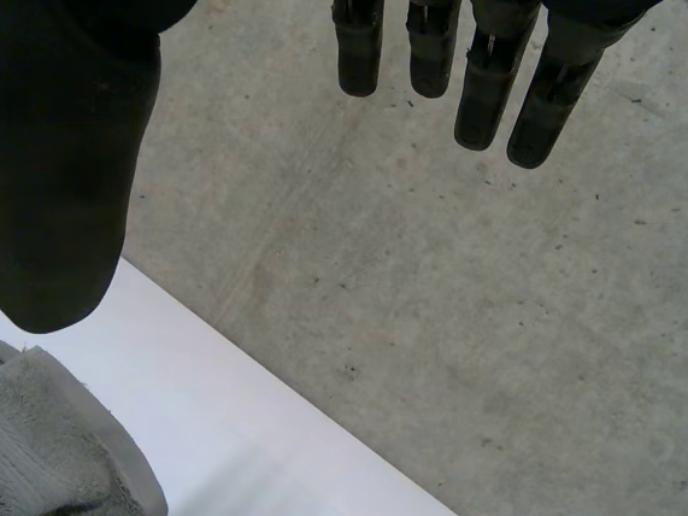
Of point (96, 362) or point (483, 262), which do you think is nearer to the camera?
point (96, 362)

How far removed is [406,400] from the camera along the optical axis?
648mm

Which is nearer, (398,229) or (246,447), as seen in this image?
(246,447)

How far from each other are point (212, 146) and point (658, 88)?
0.587 metres

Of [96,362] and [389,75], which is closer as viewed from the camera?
[96,362]

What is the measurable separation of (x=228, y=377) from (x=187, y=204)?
0.277m

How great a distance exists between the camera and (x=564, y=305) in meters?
0.597

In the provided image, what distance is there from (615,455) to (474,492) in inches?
7.18

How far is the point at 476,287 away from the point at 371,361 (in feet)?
0.571

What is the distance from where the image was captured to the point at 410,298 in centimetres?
64.3

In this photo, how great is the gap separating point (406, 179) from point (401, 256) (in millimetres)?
104

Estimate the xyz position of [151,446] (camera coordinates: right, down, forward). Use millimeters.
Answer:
(-180, 176, 437)

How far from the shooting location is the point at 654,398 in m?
0.574

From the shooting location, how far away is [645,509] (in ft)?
1.901

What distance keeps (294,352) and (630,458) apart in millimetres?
452

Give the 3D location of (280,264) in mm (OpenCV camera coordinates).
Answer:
(-92, 10, 687)

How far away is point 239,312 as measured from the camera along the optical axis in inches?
27.73

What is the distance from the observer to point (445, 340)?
633 millimetres

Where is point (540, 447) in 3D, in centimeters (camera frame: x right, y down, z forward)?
(25.3, 24.5, 60.8)

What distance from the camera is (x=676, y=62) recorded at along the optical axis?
0.560 m

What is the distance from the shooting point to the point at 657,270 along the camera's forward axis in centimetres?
57.0
